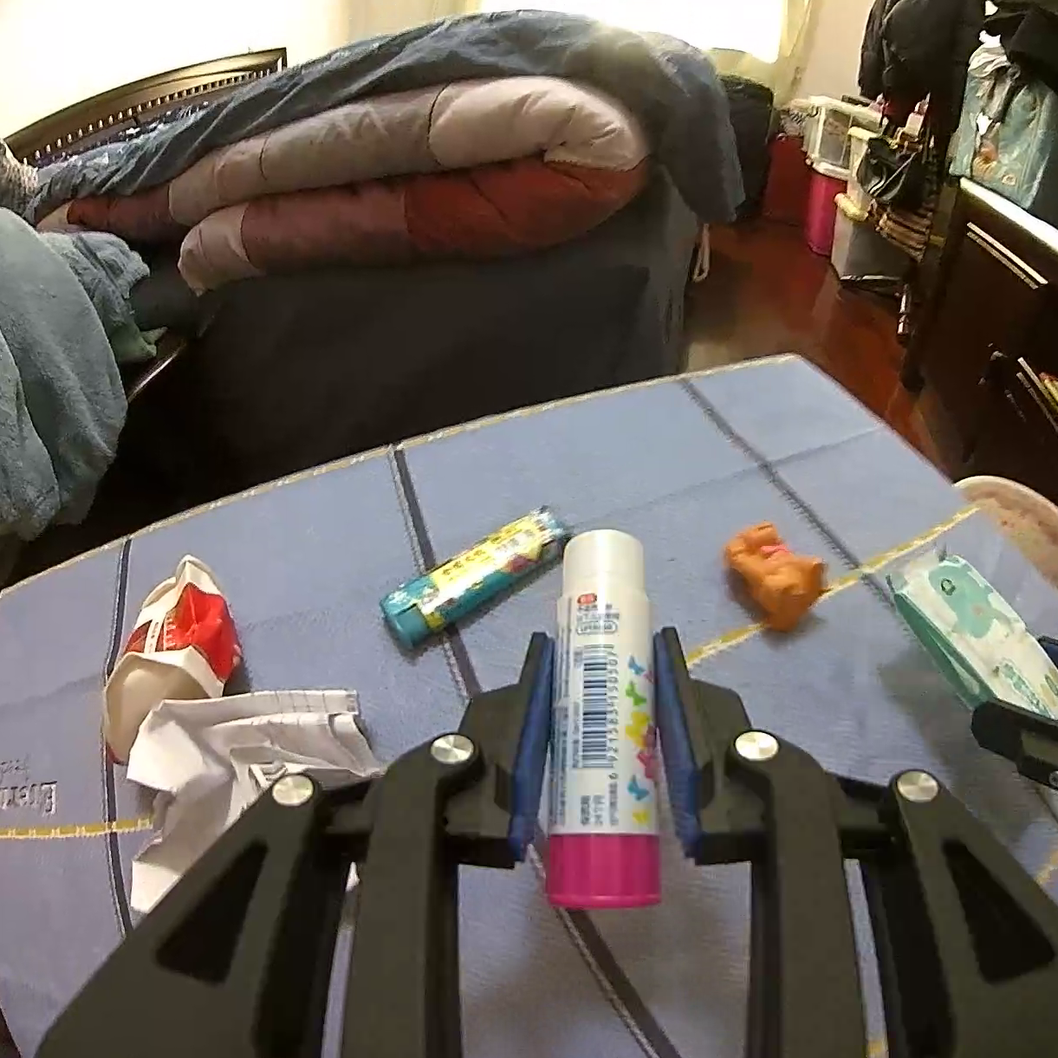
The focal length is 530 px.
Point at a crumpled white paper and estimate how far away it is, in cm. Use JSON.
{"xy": [250, 743], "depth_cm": 11.6}
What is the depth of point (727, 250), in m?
1.963
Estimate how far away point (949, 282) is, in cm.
104.7
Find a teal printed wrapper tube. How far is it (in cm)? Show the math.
Pixel: (476, 582)
Edges: (462, 552), (492, 603)
Size in pixels = √((492 - 462)² + (603 - 552)²) = 59 px
Real size ≈ 2.3 cm
Depth = focal length · real size / size in pixels = 530 · 2.3 / 59 = 20.7 cm
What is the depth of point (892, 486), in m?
0.258
